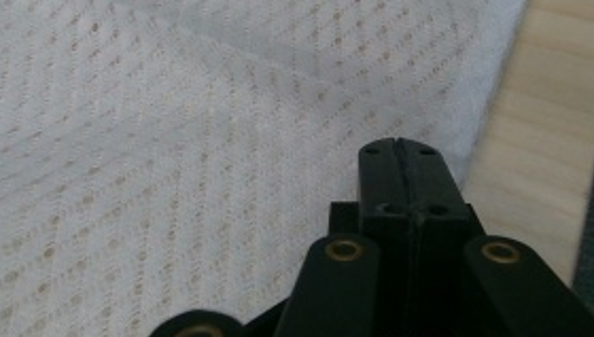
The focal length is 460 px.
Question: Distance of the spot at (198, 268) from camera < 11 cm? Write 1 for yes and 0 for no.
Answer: 0

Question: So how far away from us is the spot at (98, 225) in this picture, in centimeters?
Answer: 15.1 cm.

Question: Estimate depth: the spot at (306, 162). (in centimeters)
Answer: 14.9 cm.

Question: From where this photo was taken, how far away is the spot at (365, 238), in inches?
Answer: 2.9 in.

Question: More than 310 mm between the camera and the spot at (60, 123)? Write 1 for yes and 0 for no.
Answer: 0

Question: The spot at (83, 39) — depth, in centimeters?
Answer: 18.0 cm.

